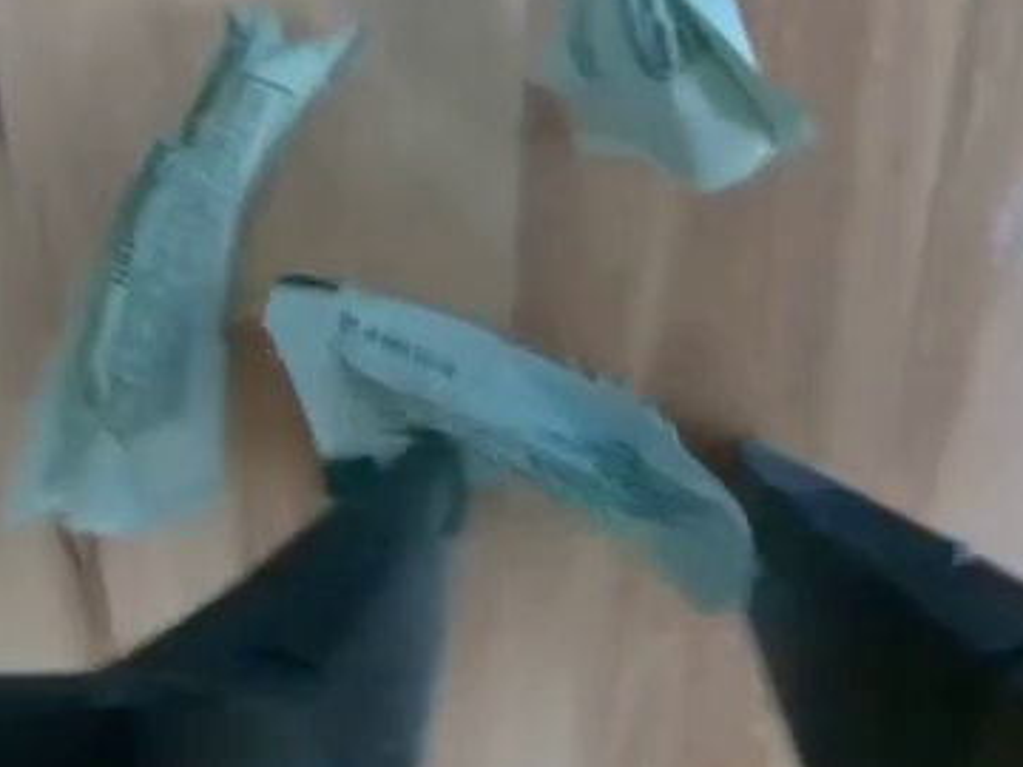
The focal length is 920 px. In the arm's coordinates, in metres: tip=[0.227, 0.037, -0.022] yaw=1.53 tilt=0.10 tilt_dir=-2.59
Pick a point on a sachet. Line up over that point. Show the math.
Sachet: pixel (439, 373)
Spot straight below the gripper: (598, 476)
Error right in the picture ≈ -0.018 m
Error up in the picture ≈ 0.017 m
Picture right, in the arm's axes = (cos(yaw), sin(yaw)) = (cos(1.53), sin(1.53)) = (0.041, 0.999)
Picture up, in the arm's axes = (-sin(yaw), cos(yaw)) = (-0.999, 0.041)
Move = error right · picture right + error up · picture up = -0.018 · (0.041, 0.999) + 0.017 · (-0.999, 0.041) = (-0.018, -0.017) m
Goal = tip + move = (0.227, 0.037) + (-0.018, -0.017) = (0.209, 0.020) m
Distance to move = √((-0.018)² + (-0.017)²) = 0.025 m
Lined up before moving (within 0.02 m)? 0.025 ≥ 0.02, so no
